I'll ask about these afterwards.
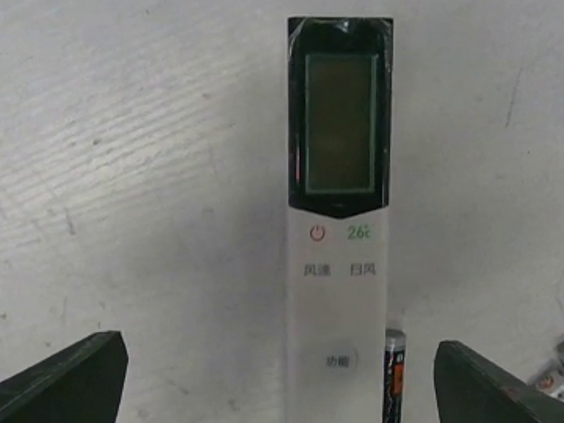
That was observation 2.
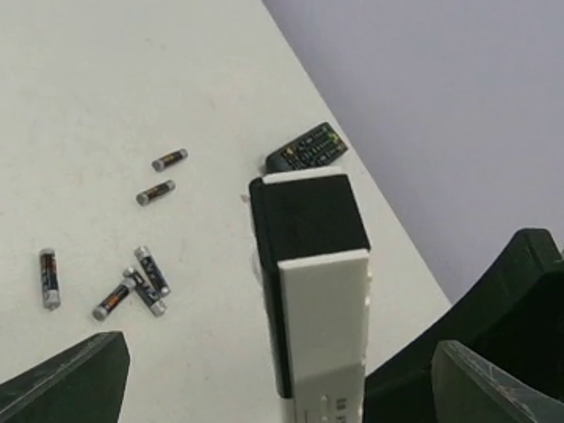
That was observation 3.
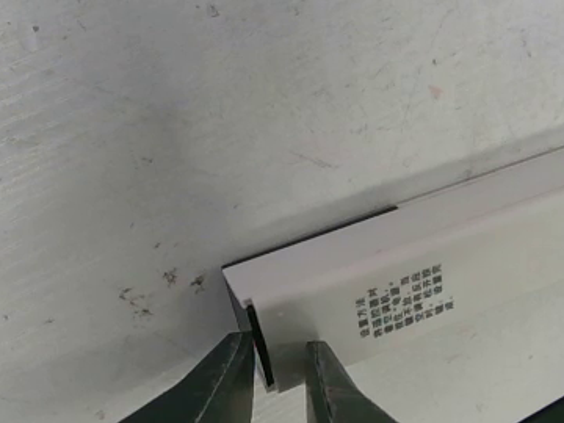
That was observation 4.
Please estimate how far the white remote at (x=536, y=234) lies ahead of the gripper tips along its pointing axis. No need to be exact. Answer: It's 0.03 m.
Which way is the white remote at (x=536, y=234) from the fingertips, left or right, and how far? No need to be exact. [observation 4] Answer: Roughly 0.07 m right.
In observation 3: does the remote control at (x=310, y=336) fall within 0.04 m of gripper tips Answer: Yes.
